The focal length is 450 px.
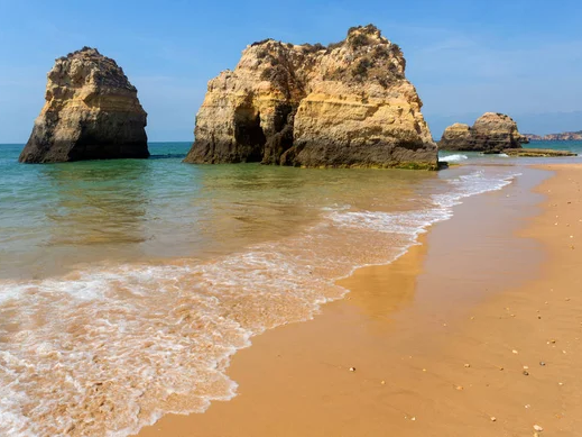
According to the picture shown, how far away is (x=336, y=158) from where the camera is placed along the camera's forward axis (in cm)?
2774

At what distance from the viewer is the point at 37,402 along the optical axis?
3.05 m

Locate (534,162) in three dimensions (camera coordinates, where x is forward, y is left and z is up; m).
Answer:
(34.21, -18.71, 4.31)

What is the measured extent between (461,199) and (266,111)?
18784 millimetres

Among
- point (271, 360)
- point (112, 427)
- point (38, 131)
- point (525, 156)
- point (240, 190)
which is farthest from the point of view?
point (525, 156)

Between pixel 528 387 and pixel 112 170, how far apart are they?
27.3 metres

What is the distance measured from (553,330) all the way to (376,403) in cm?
218

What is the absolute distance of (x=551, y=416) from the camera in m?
2.86

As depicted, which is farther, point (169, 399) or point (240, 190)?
point (240, 190)

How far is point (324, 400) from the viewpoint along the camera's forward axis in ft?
10.1

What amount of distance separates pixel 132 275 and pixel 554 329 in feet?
16.2

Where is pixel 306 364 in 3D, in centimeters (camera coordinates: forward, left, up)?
(361, -13, -118)

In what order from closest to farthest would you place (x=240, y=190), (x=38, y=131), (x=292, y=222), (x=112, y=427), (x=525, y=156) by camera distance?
(x=112, y=427) < (x=292, y=222) < (x=240, y=190) < (x=38, y=131) < (x=525, y=156)

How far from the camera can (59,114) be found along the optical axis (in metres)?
36.1

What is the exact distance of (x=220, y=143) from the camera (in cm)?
3224

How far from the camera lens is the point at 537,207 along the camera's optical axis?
1200 centimetres

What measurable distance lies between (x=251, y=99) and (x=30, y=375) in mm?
28944

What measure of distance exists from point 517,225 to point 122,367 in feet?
28.3

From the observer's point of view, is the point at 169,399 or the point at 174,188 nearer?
the point at 169,399

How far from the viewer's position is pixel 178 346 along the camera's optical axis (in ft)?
12.8

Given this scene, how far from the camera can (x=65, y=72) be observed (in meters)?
35.7

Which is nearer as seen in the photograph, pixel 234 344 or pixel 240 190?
pixel 234 344

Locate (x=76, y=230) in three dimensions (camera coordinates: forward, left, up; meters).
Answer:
(8.97, 4.30, -0.25)
